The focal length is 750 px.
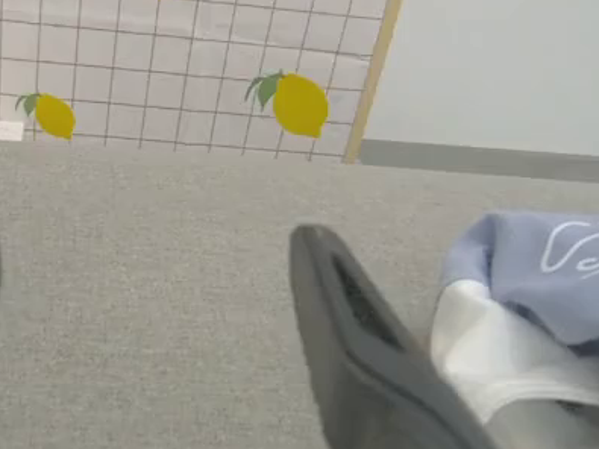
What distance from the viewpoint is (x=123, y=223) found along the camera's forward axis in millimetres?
381

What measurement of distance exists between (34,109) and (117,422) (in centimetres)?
76.6

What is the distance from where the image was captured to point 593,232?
0.282 m

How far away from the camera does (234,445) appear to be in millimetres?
273

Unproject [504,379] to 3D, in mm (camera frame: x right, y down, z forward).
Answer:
(62, 48, 254)

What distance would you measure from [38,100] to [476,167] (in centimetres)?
78.3

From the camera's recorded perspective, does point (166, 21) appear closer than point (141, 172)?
No

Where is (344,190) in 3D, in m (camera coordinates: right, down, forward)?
(0.027, -0.022, 0.484)

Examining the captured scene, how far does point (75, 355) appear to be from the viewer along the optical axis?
287 millimetres

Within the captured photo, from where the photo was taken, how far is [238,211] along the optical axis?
423 mm

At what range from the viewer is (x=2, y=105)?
923mm

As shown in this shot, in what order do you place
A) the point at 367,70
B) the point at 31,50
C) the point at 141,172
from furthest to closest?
the point at 367,70
the point at 31,50
the point at 141,172

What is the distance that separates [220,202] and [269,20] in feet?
1.931

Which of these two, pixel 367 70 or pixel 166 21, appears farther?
pixel 367 70

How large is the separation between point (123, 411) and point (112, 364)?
0.080ft

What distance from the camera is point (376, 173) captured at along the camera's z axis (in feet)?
1.697

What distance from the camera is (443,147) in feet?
4.400

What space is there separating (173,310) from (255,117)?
72.8 cm

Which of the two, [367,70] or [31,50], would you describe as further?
[367,70]

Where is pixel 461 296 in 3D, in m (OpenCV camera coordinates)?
(0.056, 0.025, 0.285)

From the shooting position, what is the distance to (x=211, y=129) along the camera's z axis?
40.21 inches

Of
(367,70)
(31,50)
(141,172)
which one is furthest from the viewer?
(367,70)

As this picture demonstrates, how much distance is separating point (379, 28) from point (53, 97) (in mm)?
437
